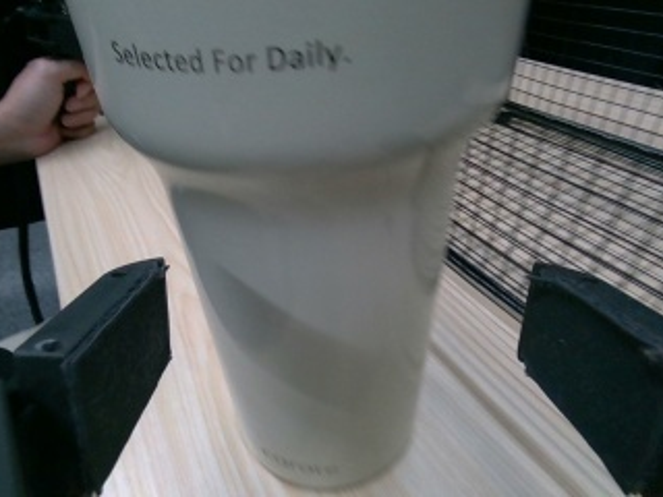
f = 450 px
### Where in the image can you see the tumbler?
(318, 257)

